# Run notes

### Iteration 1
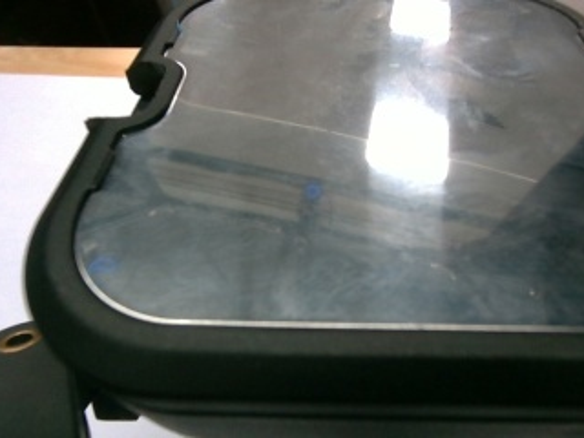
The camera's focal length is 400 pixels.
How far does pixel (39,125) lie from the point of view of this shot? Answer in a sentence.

Along the camera's viewing axis, pixel (39,125) is 29 cm out.

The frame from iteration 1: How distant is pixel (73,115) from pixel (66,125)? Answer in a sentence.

Going straight from pixel (66,125) to pixel (73,115) covers 1 cm.

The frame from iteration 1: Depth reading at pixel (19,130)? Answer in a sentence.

The camera sees pixel (19,130) at a depth of 29 cm.


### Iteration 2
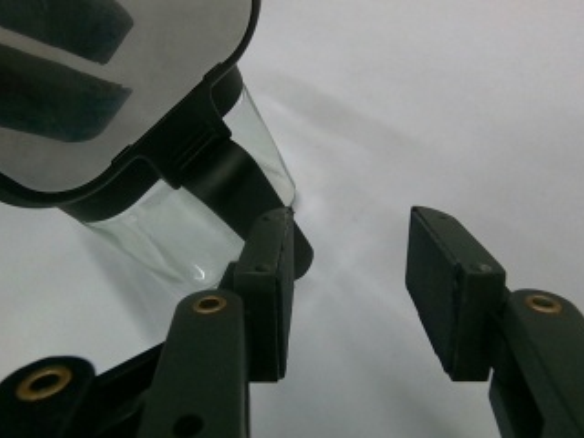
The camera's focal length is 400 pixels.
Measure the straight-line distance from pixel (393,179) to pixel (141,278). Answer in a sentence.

Going straight from pixel (393,179) to pixel (141,278) covers 13 cm.

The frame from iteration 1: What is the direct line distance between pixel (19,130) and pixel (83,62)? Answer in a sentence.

A string stretched from pixel (19,130) to pixel (83,62) would measure 12 cm.

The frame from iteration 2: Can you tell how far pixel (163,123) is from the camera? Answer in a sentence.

The camera sees pixel (163,123) at a depth of 9 cm.


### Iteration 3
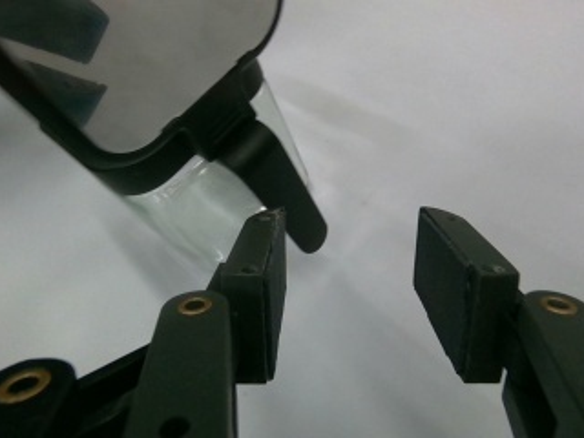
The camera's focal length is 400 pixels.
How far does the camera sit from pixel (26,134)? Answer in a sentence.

The depth of pixel (26,134) is 33 cm.


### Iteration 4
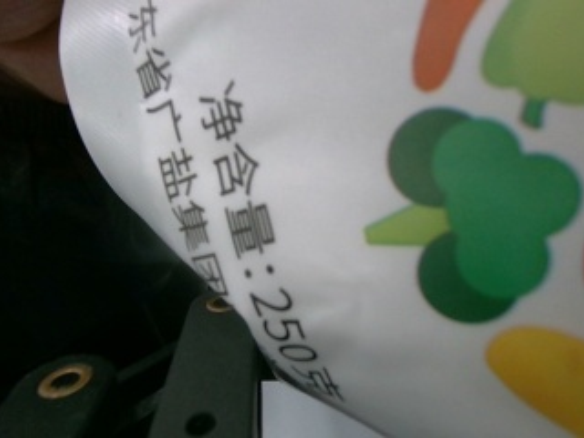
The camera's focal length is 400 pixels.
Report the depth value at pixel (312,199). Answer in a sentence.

Pixel (312,199) sits 6 cm from the camera.

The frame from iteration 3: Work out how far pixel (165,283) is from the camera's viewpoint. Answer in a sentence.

By my estimate, pixel (165,283) is 20 cm from the camera.

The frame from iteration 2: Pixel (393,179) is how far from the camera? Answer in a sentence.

The scene depth at pixel (393,179) is 18 cm.

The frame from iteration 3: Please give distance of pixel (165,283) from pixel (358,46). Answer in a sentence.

The distance from pixel (165,283) to pixel (358,46) is 19 cm.

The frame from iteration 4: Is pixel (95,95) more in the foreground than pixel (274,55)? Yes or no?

No.

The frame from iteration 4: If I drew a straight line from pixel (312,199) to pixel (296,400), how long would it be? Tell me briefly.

Straight-line distance, pixel (312,199) to pixel (296,400): 18 cm.

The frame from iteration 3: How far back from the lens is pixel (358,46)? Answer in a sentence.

By my estimate, pixel (358,46) is 26 cm from the camera.

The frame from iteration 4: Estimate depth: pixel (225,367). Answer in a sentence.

Pixel (225,367) has a depth from the camera of 7 cm.

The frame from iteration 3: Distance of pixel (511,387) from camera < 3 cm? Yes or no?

No.

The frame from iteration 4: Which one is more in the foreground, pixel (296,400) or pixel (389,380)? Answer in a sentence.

Between pixel (296,400) and pixel (389,380), the lens is nearest to pixel (389,380).

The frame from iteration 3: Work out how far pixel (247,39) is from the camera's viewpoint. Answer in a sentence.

Pixel (247,39) lies at roughly 11 cm from the camera.

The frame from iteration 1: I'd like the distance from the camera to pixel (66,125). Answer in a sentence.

Pixel (66,125) appears at a camera distance of 28 cm.

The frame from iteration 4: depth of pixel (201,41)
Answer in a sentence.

The range from the camera to pixel (201,41) is 7 cm.

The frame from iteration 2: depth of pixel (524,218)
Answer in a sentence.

Along the camera's viewing axis, pixel (524,218) is 15 cm out.

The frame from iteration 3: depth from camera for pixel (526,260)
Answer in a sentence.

The range from the camera to pixel (526,260) is 15 cm.

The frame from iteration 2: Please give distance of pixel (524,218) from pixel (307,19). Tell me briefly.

Straight-line distance, pixel (524,218) to pixel (307,19): 19 cm.

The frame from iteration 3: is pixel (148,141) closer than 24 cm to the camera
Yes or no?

Yes.

